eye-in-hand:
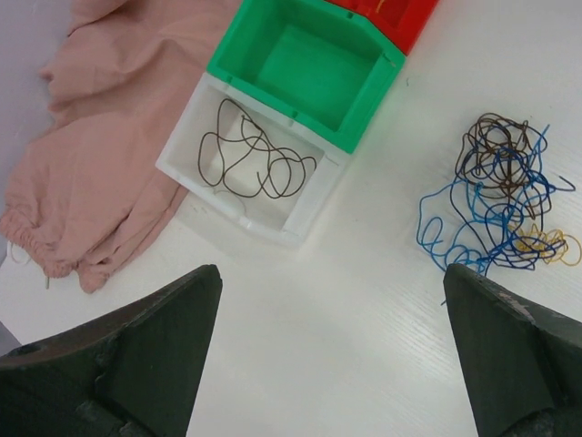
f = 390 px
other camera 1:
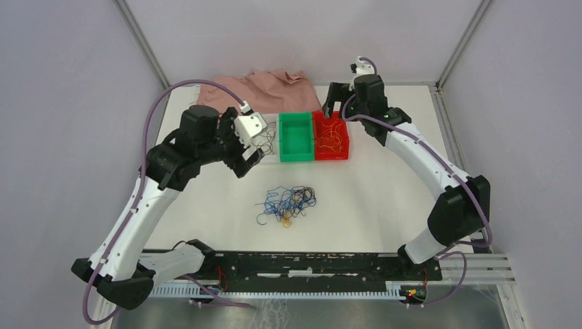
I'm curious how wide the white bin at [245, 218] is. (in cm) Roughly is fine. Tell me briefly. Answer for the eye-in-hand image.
The real width of the white bin at [245, 218] is roughly 12 centimeters.
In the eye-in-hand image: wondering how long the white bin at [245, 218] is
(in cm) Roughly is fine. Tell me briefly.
End to end, the white bin at [245, 218] spans about 18 centimeters.
